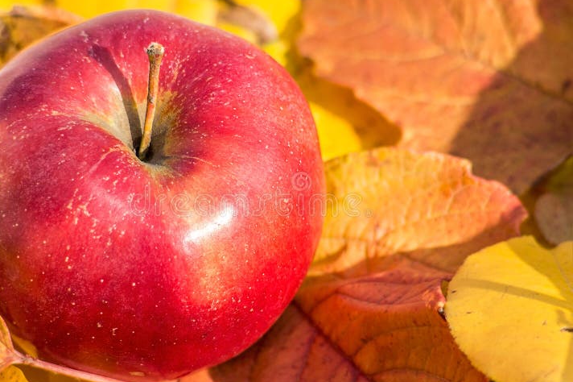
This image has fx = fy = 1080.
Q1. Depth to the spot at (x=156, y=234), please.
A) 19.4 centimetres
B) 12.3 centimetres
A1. A)

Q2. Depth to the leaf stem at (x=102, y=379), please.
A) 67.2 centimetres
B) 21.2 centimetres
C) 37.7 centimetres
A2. B)

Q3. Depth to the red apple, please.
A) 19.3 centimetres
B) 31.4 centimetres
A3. A)

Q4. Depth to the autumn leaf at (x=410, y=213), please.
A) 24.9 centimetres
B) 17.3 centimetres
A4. A)

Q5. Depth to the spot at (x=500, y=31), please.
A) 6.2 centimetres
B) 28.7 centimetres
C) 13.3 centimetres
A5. B)

